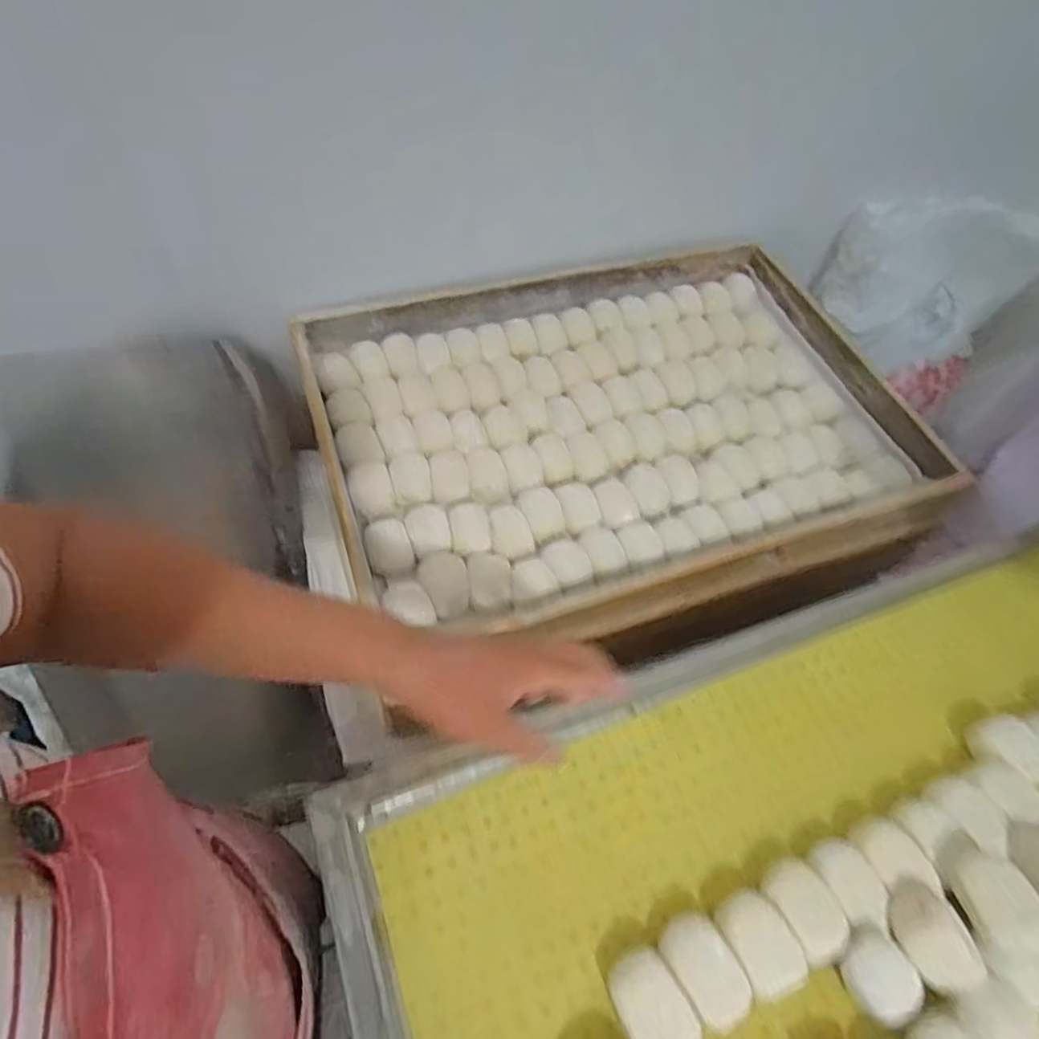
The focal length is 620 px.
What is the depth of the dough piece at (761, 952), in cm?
51.5
